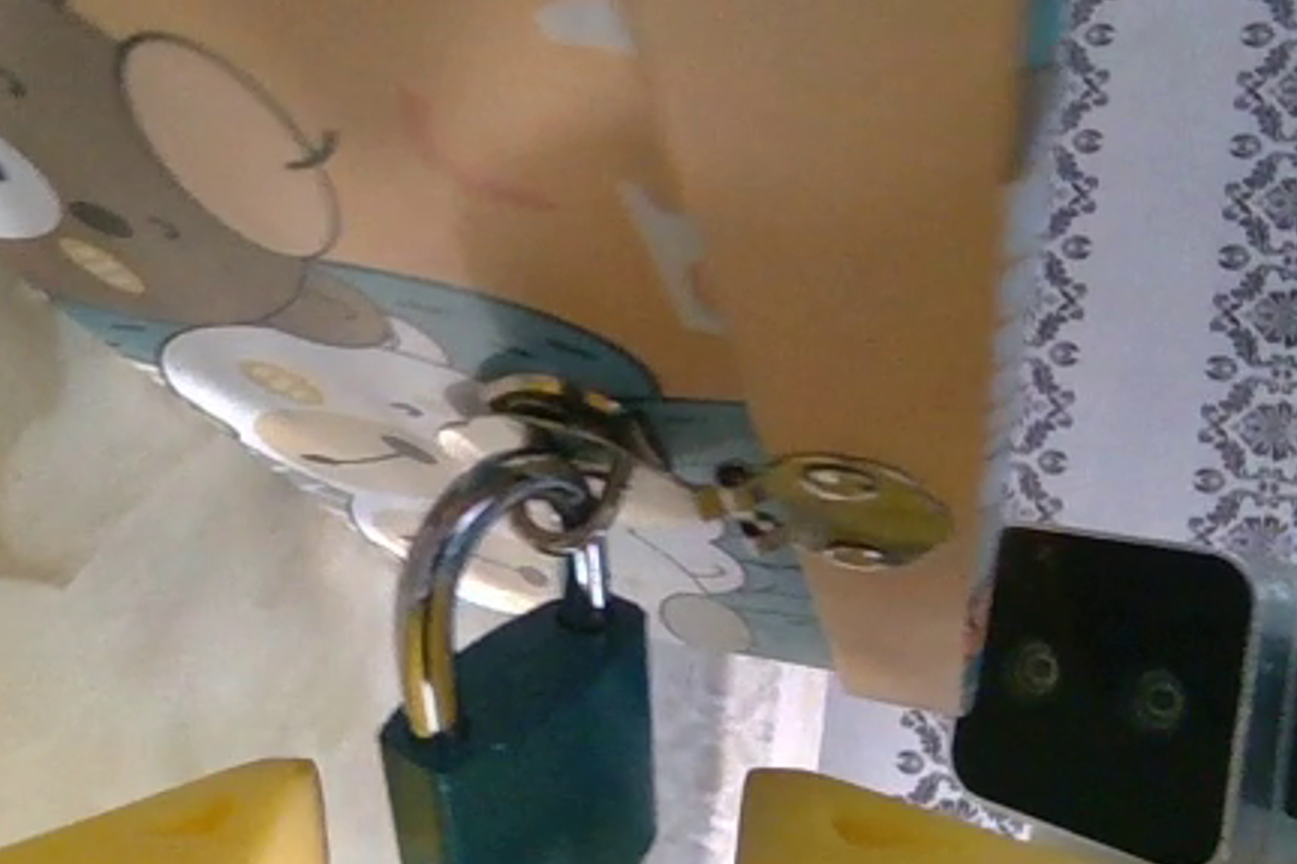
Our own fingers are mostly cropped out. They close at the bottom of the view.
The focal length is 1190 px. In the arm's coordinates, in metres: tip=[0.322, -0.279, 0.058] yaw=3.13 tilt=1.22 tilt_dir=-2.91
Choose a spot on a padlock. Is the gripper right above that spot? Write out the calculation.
Padlock: pixel (519, 757)
Where the gripper would land: (531, 824)
Gap right in the picture ≈ -0.002 m
Gap up in the picture ≈ 0.007 m
Picture right, in the arm's axes = (cos(yaw), sin(yaw)) = (cos(3.13), sin(3.13)) = (-1.000, 0.012)
Picture up, in the arm's axes = (-sin(yaw), cos(yaw)) = (-0.012, -1.000)
Move = gap right × picture right + gap up × picture up = -0.002 × (-1.000, 0.012) + 0.007 × (-0.012, -1.000) = (0.002, -0.007) m
New position = tip + move = (0.322, -0.279) + (0.002, -0.007) = (0.324, -0.286) m
Distance to move = √(0.002² + (-0.007)²) = 0.007 m
Lined up (within 0.02 m)? 0.007 < 0.02, so yes
